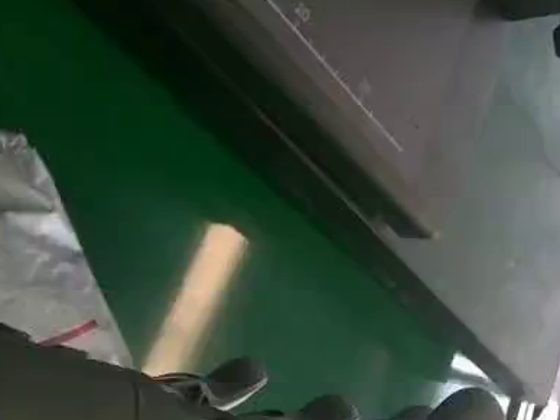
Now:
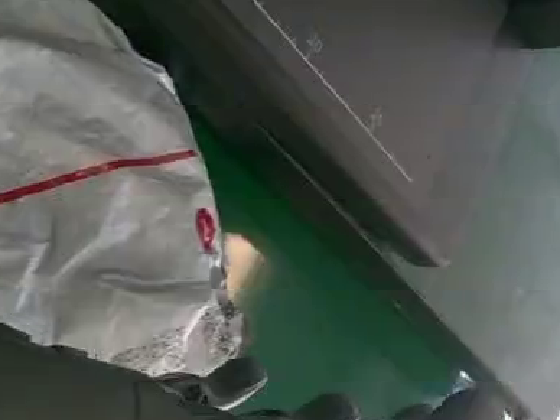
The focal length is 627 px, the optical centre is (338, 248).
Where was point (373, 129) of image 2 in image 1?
[361, 98]
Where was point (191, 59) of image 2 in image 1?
[177, 33]
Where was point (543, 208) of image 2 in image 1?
[527, 183]
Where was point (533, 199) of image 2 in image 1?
[517, 174]
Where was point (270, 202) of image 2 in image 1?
[259, 184]
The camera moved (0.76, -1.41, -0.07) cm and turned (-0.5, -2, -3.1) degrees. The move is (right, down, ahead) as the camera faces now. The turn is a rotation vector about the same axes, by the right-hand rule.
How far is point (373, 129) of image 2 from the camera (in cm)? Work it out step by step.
In image 1: (361, 98)
Lens distortion: small
Without the rotation = (361, 98) rotated by (0.5, 2, 3.1) degrees = (391, 94)
Parallax in y = 94 - 129 = -35 px
Pixels from centre = 94 - 248 = -154 px
Depth = (focal length * move down - pixels from centre * move ahead) / parallax = (627 * (-1.41) - (-154) * (-0.07)) / (-35) = (-884.07 - 10.78) / (-35) = -894.85 / (-35) = 25.6 cm
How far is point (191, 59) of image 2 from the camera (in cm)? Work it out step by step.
In image 1: (177, 33)
Lens distortion: small
Without the rotation = (177, 33) rotated by (0.5, 2, 3.1) degrees = (212, 21)
Parallax in y = 21 - 59 = -38 px
Pixels from centre = 21 - 248 = -227 px
Depth = (focal length * move down - pixels from centre * move ahead) / parallax = (627 * (-1.41) - (-227) * (-0.07)) / (-38) = (-884.07 - 15.89) / (-38) = -899.96 / (-38) = 23.7 cm
